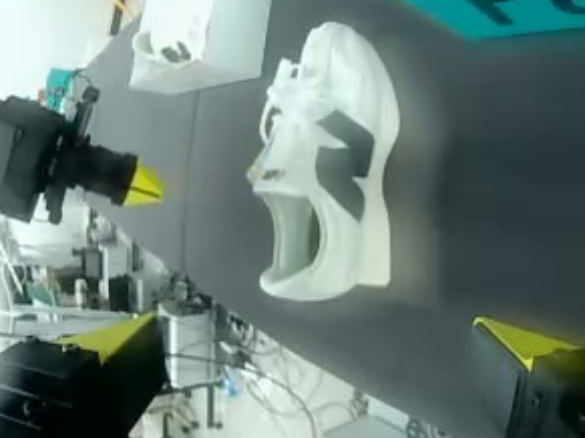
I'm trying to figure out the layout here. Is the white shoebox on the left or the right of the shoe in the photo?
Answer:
left
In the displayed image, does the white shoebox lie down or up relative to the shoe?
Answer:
up
